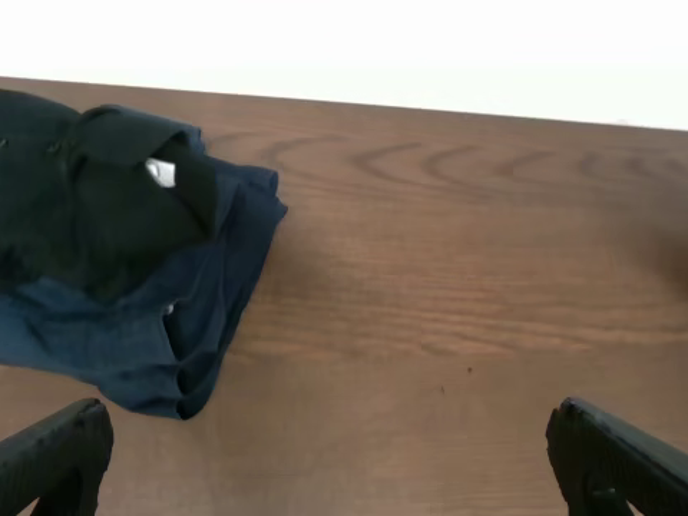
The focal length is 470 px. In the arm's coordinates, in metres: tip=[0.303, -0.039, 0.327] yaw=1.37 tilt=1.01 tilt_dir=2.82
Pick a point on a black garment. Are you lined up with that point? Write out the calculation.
Black garment: at (50, 207)
Spot straight below the gripper: (248, 505)
Error right in the picture ≈ -0.171 m
Error up in the picture ≈ 0.189 m
Picture right, in the arm's axes = (cos(yaw), sin(yaw)) = (cos(1.37), sin(1.37)) = (0.199, 0.980)
Picture up, in the arm's axes = (-sin(yaw), cos(yaw)) = (-0.980, 0.199)
Move = error right × picture right + error up × picture up = -0.171 × (0.199, 0.980) + 0.189 × (-0.980, 0.199) = (-0.219, -0.130) m
New position = tip + move = (0.303, -0.039) + (-0.219, -0.130) = (0.084, -0.169) m
Distance to move = √((-0.219)² + (-0.130)²) = 0.255 m
Lined up (within 0.02 m)? 0.255 ≥ 0.02, so no
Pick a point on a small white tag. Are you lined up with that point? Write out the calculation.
Small white tag: at (162, 169)
Spot straight below the gripper: (248, 505)
Error right in the picture ≈ -0.105 m
Error up in the picture ≈ 0.257 m
Picture right, in the arm's axes = (cos(yaw), sin(yaw)) = (cos(1.37), sin(1.37)) = (0.199, 0.980)
Picture up, in the arm's axes = (-sin(yaw), cos(yaw)) = (-0.980, 0.199)
Move = error right × picture right + error up × picture up = -0.105 × (0.199, 0.980) + 0.257 × (-0.980, 0.199) = (-0.273, -0.052) m
New position = tip + move = (0.303, -0.039) + (-0.273, -0.052) = (0.030, -0.091) m
Distance to move = √((-0.273)² + (-0.052)²) = 0.278 m
Lined up (within 0.02 m)? 0.278 ≥ 0.02, so no
